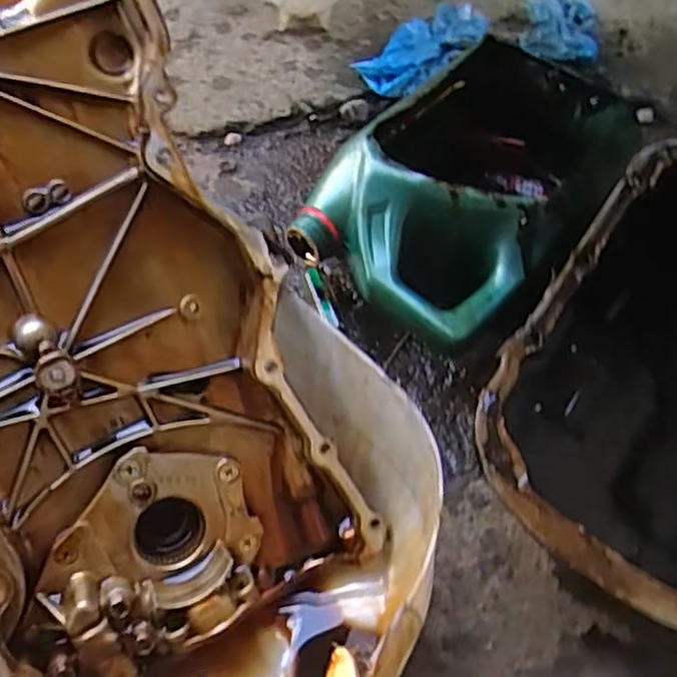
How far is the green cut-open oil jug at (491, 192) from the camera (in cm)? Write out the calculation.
Endpoints: (555, 63), (391, 315)
Actual size ≈ 25.5 cm
Size in the image = √((555 − 391)² + (315 − 63)²) = 301 px
Focal length ≈ 680 px
Distance = focal length × actual size ÷ size in the image = 680 × 25.5 ÷ 301 = 57.6 cm
